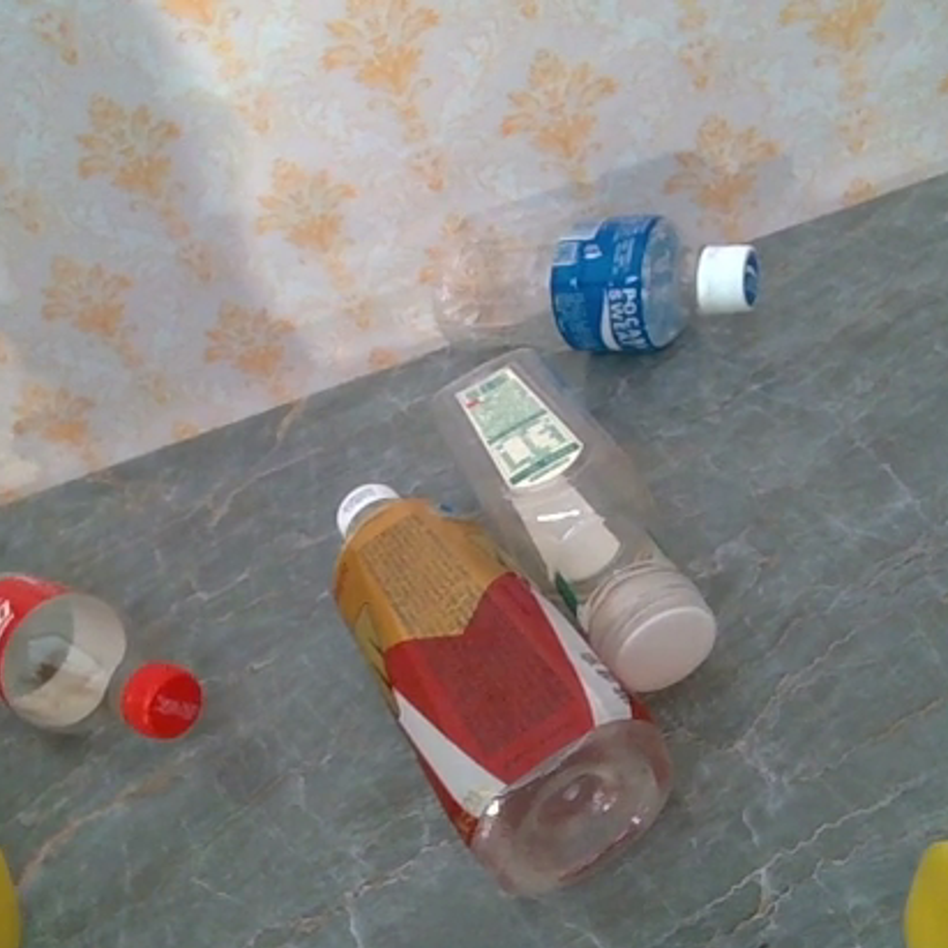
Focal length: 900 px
Question: If this image were shown on a transparent display and viewed from its front, is the blue-labelled bottle at (633,287) to the right or left of the loose red cap at (164,700)?
Answer: Right.

Question: From the camera's view, the space between the blue-labelled bottle at (633,287) and the loose red cap at (164,700) lies on which side of the blue-labelled bottle at (633,287), right or left?
Answer: Left.

Question: Is it false that the blue-labelled bottle at (633,287) is closer to the camera than the red-and-orange labelled bottle at (494,679)?
Answer: Yes.

Question: To crop the red-and-orange labelled bottle at (494,679) out of the photo while keeping the blue-labelled bottle at (633,287), which edge should you trim from: top or bottom?
Answer: Bottom.

